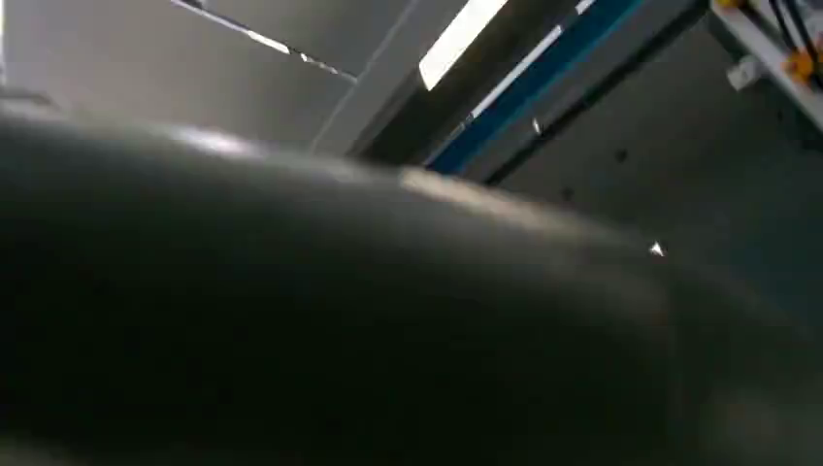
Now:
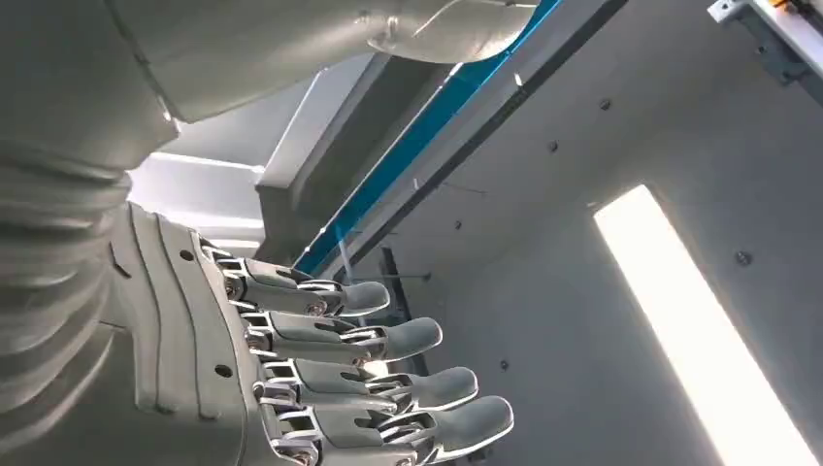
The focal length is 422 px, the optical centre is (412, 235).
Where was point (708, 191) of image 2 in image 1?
[722, 252]
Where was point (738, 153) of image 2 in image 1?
[753, 216]
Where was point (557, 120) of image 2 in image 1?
[572, 169]
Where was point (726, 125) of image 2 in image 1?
[742, 187]
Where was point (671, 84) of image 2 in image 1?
[687, 143]
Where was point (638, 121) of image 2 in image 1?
[653, 176]
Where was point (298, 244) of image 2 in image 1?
hidden
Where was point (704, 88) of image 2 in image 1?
[720, 150]
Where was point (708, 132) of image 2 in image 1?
[724, 193]
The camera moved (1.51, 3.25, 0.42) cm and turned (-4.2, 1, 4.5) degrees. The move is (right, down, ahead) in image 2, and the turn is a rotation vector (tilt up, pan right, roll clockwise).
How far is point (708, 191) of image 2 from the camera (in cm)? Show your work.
In image 1: (722, 252)
Lens distortion: small
With the camera's turn undone = (722, 252) rotated by (4.2, -1, -4.5) degrees = (711, 197)
Shift in y = 197 - 191 = 6 px, too small to triangulate
Estimated depth ≈ 208.6 cm
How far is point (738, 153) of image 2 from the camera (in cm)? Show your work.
In image 1: (753, 216)
Lens distortion: small
With the camera's turn undone = (753, 216) rotated by (4.2, -1, -4.5) degrees = (740, 159)
Shift in y = 159 - 153 = 6 px, too small to triangulate
Estimated depth ≈ 201.5 cm
